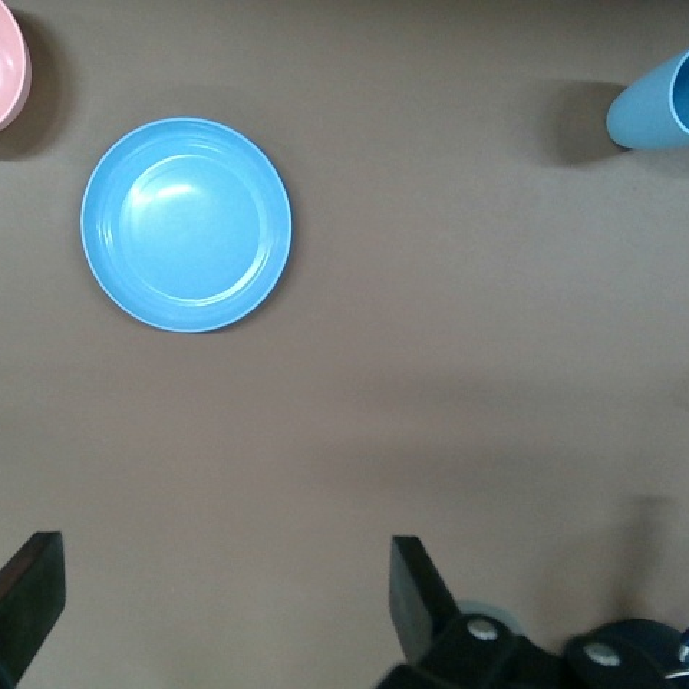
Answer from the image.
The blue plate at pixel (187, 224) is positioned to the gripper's left.
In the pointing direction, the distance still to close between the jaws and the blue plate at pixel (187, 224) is 39.3 cm.
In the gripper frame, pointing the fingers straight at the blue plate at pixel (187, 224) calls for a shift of 6.5 cm to the left and 13.4 cm up.
